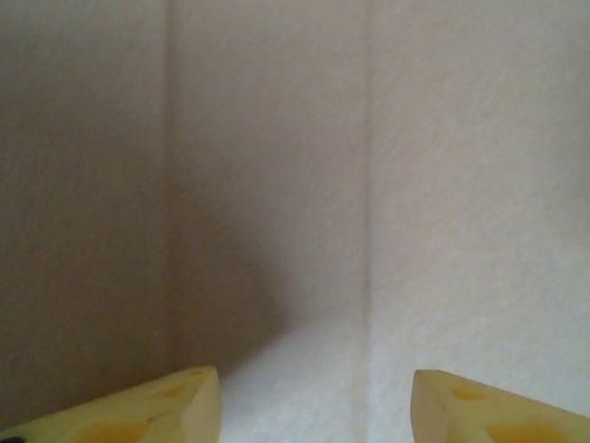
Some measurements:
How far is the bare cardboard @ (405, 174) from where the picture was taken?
Approx. 0.131 m
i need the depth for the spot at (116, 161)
Approx. 0.093 m
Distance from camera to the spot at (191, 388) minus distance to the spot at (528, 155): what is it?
Approx. -0.080 m
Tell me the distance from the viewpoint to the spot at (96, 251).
Approx. 0.091 m
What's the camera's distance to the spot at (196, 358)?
Approx. 0.102 m
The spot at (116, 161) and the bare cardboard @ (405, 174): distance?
Approx. 0.077 m
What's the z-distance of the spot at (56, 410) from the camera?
Approx. 0.089 m
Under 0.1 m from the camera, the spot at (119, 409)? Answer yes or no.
Yes
